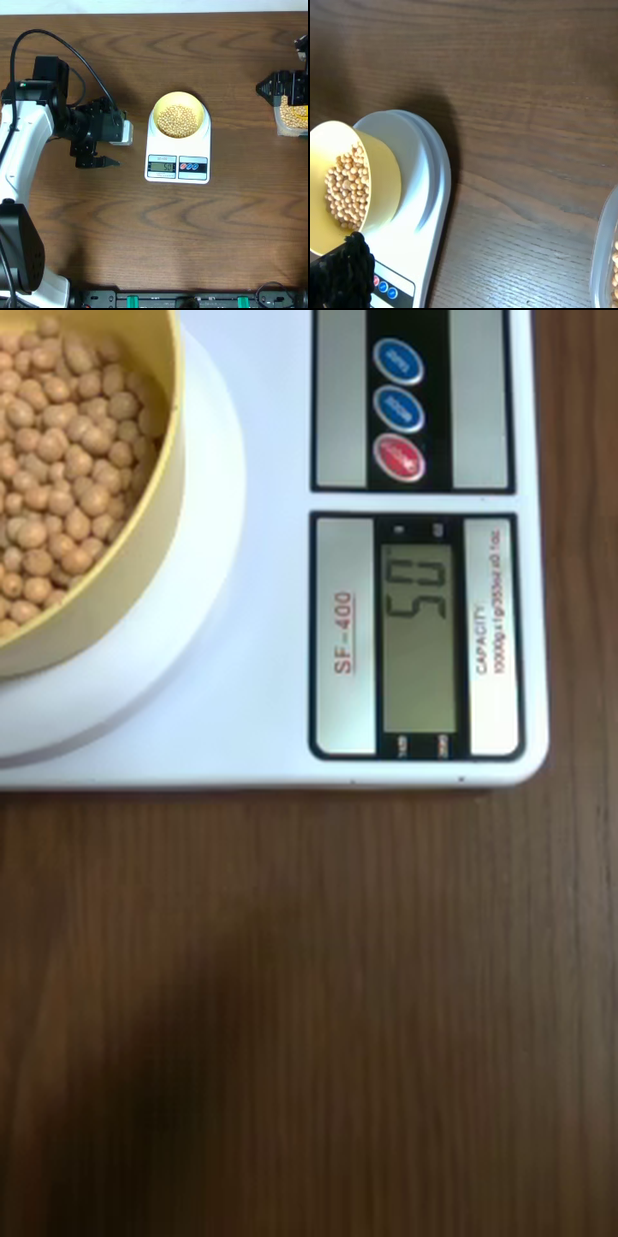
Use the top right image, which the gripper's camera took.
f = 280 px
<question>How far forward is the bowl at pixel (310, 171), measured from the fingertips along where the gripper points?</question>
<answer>6.7 inches</answer>
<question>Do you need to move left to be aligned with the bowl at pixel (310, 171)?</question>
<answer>yes</answer>
